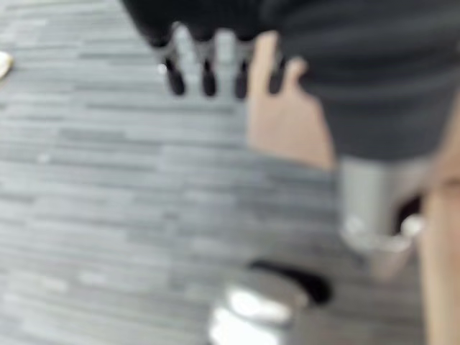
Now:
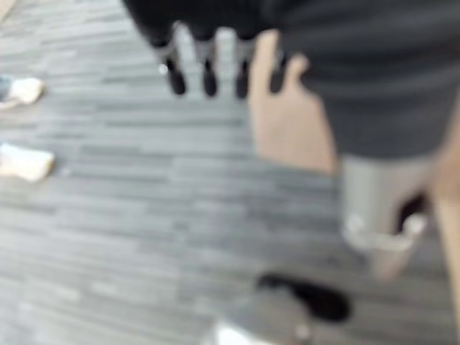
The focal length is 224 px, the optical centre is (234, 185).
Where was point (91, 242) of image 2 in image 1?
[76, 232]
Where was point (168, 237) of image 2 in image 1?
[158, 227]
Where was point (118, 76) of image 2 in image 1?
[97, 52]
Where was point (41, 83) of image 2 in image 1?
[9, 56]
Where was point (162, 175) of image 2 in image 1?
[150, 163]
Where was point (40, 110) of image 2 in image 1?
[9, 87]
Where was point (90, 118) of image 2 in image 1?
[68, 99]
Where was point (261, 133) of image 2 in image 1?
[256, 126]
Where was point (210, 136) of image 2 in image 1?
[200, 124]
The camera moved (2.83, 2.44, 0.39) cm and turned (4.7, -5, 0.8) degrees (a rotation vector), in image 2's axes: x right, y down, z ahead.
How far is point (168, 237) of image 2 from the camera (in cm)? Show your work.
Same point in image 1: (158, 227)
Lens distortion: small
With the camera's turn undone = (158, 227) rotated by (-4.7, 5, -0.8) degrees = (179, 246)
Parallax in x = 179 - 168 = 11 px
Pixels from centre = 179 - 234 = -55 px
Depth = (focal length * move right - pixels from centre * move ahead) / parallax = (224 * 2.83 - (-55) * 0.39) / 11 = (633.92 - (-21.45)) / 11 = 655.37 / 11 = 59.6 cm
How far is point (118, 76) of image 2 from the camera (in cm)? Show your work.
Same point in image 1: (97, 52)
Lens distortion: small
With the camera's turn undone = (97, 52) rotated by (-4.7, 5, -0.8) degrees = (126, 83)
Parallax in x = 126 - 118 = 8 px, too small to triangulate
Depth by eye: about 87.7 cm
